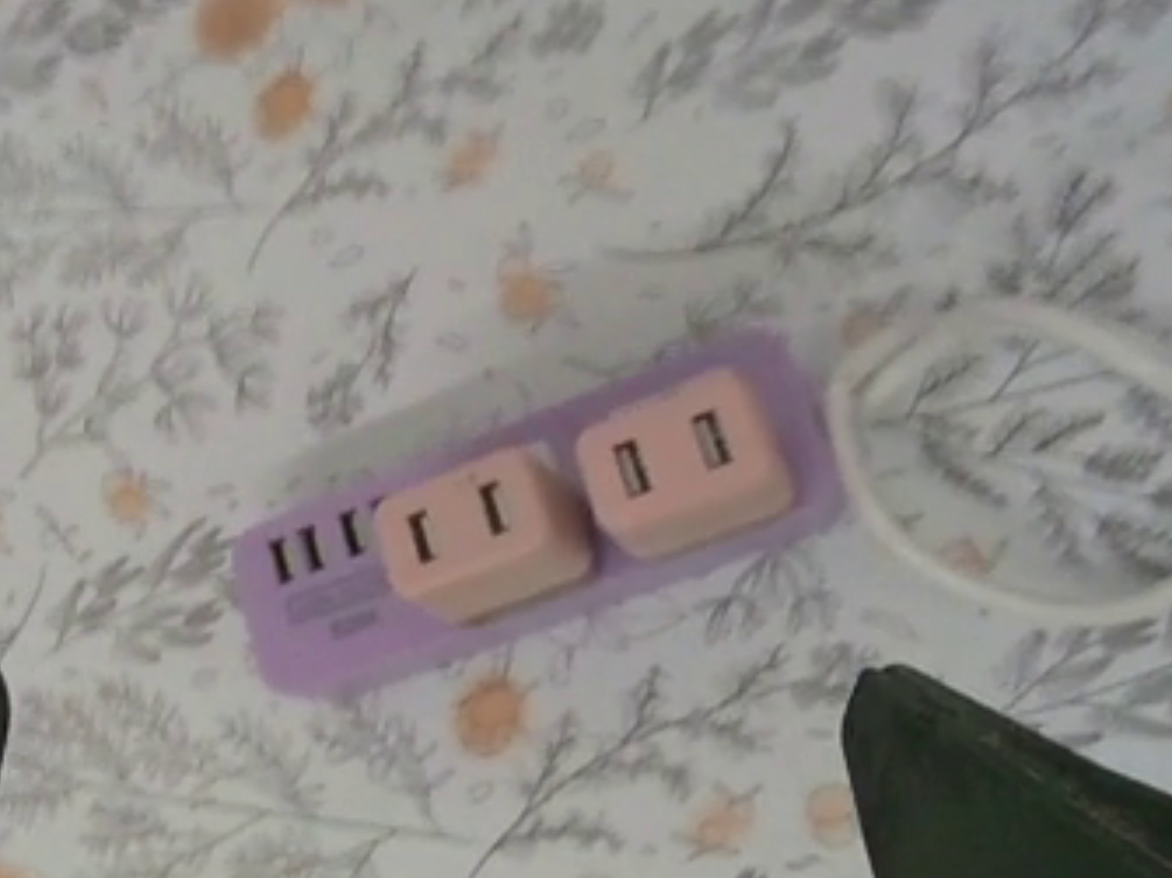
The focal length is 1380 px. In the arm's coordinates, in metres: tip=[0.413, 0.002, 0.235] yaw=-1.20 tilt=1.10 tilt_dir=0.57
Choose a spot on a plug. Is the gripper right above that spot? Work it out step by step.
Plug: at (687, 466)
Spot straight below the gripper: (744, 749)
Offset right in the picture ≈ 0.003 m
Offset up in the picture ≈ 0.057 m
Picture right, in the arm's axes = (cos(yaw), sin(yaw)) = (cos(-1.20), sin(-1.20)) = (0.362, -0.932)
Picture up, in the arm's axes = (-sin(yaw), cos(yaw)) = (0.932, 0.362)
Move = offset right × picture right + offset up × picture up = 0.003 × (0.362, -0.932) + 0.057 × (0.932, 0.362) = (0.054, 0.018) m
Target = tip + move = (0.413, 0.002) + (0.054, 0.018) = (0.467, 0.020) m
Length of the move = √(0.054² + 0.018²) = 0.057 m
Lined up (within 0.02 m)? 0.057 ≥ 0.02, so no
